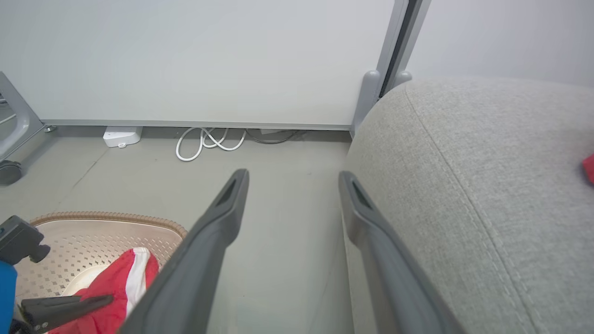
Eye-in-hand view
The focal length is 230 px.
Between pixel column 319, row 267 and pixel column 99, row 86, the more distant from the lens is pixel column 99, row 86.
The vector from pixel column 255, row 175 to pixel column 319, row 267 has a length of 28.6 cm.
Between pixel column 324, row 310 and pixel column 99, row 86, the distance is 72.9 cm.
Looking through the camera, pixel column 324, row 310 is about 39.7 cm away.
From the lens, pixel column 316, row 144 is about 71.4 cm away.
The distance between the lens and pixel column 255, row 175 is 61.3 cm.
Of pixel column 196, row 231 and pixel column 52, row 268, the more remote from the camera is pixel column 52, row 268.
